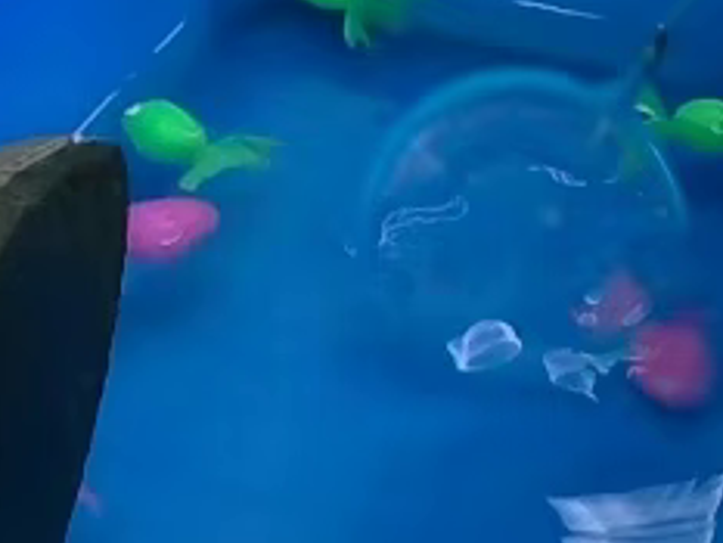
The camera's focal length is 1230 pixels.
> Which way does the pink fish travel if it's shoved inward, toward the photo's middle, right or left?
left
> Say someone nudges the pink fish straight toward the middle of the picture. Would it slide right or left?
left
